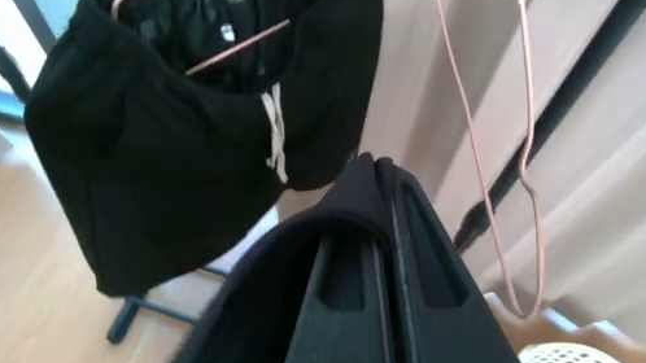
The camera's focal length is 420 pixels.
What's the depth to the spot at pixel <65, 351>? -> The depth is 1219 mm.
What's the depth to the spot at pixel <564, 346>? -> The depth is 983 mm.
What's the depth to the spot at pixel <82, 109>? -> The depth is 390 mm.
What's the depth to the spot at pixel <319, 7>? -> The depth is 492 mm.
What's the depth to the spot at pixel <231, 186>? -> The depth is 599 mm.
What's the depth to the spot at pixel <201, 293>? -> The depth is 1345 mm.
